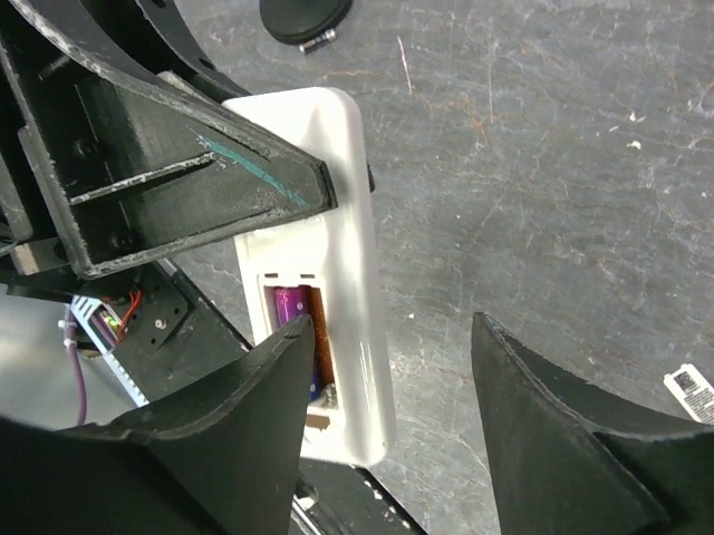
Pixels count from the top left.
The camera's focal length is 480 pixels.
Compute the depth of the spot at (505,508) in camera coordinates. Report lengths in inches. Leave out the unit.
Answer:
4.1
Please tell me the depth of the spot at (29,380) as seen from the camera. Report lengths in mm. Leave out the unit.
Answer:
590
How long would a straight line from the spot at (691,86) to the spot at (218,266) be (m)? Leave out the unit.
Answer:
0.465
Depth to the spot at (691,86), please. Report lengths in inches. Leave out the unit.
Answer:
14.5
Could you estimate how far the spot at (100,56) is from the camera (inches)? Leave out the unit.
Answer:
5.6
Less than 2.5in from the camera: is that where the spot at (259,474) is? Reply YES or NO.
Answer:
NO
